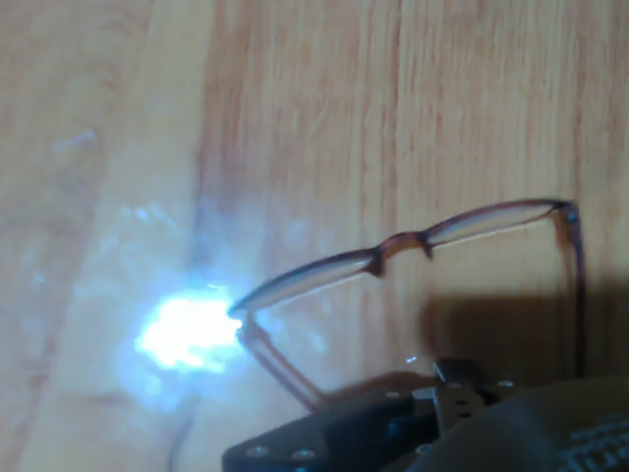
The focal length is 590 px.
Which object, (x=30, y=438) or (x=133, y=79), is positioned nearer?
(x=30, y=438)

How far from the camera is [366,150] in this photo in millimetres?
239

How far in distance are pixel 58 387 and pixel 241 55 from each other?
0.477 ft

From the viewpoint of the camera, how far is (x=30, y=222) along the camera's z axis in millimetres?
234

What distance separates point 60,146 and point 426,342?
0.161 meters

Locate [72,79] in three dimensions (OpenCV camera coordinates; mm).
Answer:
(-95, -62, 243)

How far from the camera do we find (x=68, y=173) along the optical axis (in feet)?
0.778

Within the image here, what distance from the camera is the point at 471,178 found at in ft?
0.778

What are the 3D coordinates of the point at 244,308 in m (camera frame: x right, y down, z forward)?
(-0.027, 0.028, 0.229)

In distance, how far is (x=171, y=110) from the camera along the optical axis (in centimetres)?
24.1

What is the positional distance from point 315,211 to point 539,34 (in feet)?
0.401

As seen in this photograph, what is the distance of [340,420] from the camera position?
0.123 meters

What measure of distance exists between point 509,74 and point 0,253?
213 millimetres

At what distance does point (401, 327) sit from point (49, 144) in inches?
6.06

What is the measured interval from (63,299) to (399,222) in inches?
5.14

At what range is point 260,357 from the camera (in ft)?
0.744

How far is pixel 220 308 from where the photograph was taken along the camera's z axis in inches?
9.03

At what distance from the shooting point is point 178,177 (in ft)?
0.777

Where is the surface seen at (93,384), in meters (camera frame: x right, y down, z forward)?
(-0.081, 0.055, 0.225)
